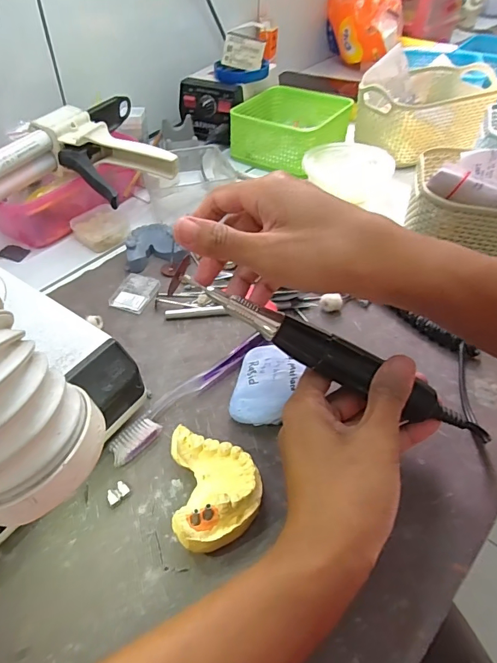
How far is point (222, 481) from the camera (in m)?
0.25
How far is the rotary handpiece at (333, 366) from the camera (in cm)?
27.1
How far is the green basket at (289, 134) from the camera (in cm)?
59.8
